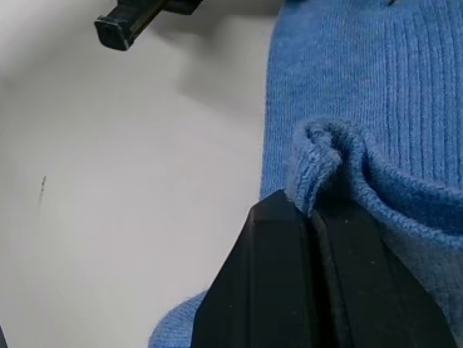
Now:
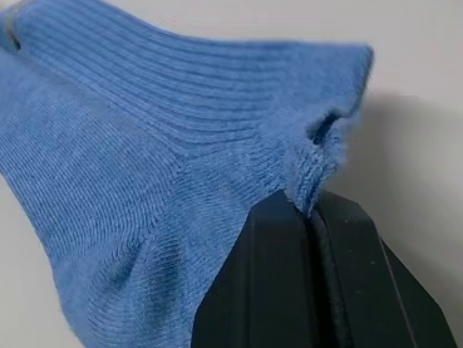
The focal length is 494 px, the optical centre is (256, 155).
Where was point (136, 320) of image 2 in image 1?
hidden
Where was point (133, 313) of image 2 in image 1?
hidden
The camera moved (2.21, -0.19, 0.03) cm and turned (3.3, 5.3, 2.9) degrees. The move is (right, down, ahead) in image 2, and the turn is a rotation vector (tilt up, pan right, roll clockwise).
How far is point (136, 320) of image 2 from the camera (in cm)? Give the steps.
Match in image 1: hidden, so can't triangulate
Depth ≈ 11.8 cm
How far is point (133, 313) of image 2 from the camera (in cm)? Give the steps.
Match in image 1: hidden, so can't triangulate
Depth ≈ 11.9 cm
